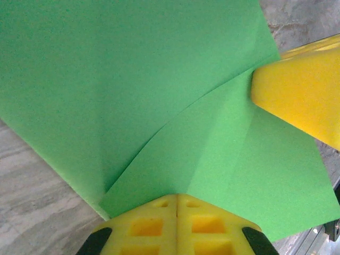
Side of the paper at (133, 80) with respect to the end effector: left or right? left
